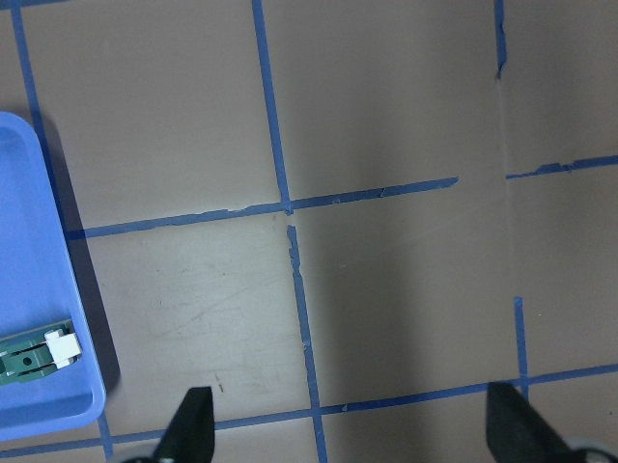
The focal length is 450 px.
farther from lens, the spot at <353, 157> or the spot at <533, 432>: The spot at <353, 157>
estimated depth of the spot at <238, 245>: 48.4cm
estimated 3D distance, the spot at <353, 157> to the spot at <238, 245>: 15.4cm
the spot at <474, 124> distance to camera: 46.6cm
the spot at <116, 169> distance to camera: 46.2cm
the spot at <581, 328> depth estimate: 52.0cm
the spot at <187, 303> z-depth: 49.5cm
